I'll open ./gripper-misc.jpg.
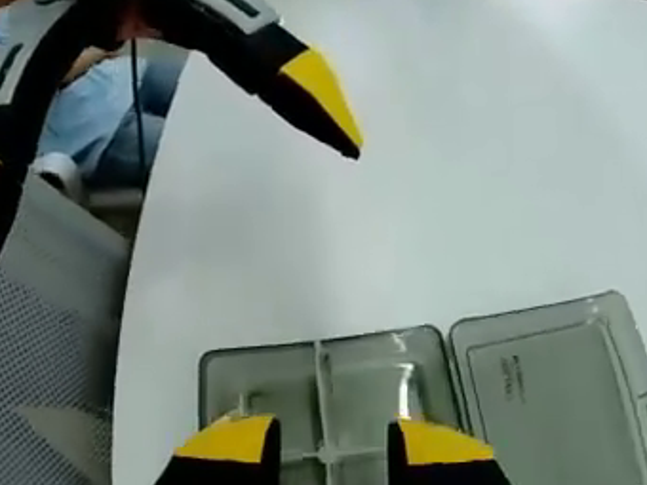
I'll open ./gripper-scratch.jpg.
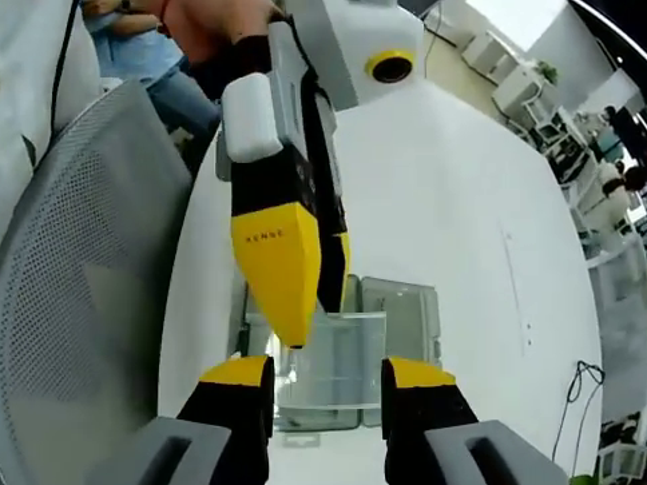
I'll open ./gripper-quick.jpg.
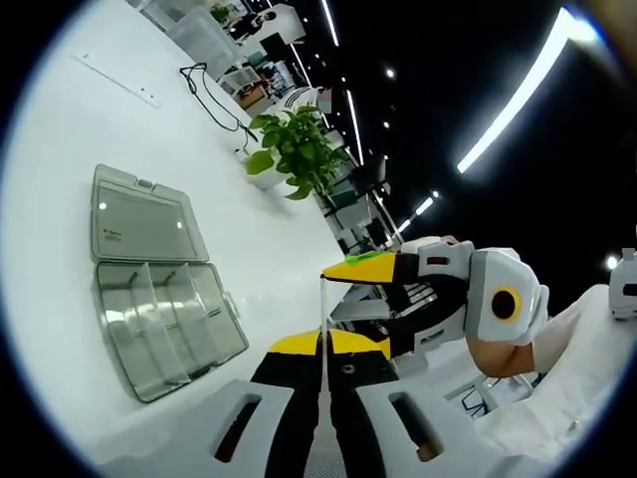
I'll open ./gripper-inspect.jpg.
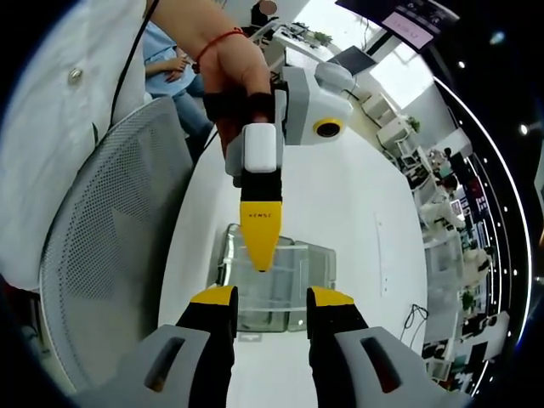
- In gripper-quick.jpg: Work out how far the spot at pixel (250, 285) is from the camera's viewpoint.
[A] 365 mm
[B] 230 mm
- A
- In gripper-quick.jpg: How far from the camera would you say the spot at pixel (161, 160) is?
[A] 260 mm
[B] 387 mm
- A
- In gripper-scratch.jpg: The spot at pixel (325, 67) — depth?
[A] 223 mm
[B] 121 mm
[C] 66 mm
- B
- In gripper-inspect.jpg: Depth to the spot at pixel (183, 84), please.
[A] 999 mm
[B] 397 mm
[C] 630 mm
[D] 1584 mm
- C
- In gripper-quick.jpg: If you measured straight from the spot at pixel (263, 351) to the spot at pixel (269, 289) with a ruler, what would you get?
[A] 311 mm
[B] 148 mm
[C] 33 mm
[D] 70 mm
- B
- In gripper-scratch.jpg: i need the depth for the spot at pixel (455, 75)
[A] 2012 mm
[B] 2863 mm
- B
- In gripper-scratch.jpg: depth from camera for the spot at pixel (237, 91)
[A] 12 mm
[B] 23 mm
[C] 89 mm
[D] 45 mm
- C
